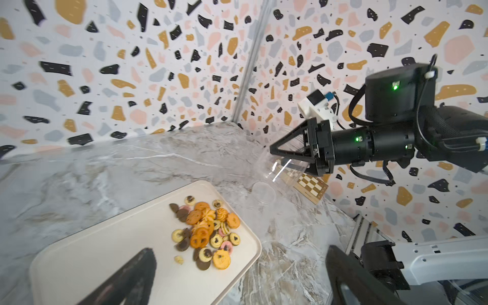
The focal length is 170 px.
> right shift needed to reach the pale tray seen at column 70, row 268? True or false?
false
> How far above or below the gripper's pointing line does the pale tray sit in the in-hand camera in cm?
21.2 cm down
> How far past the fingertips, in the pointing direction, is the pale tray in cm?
12.7 cm
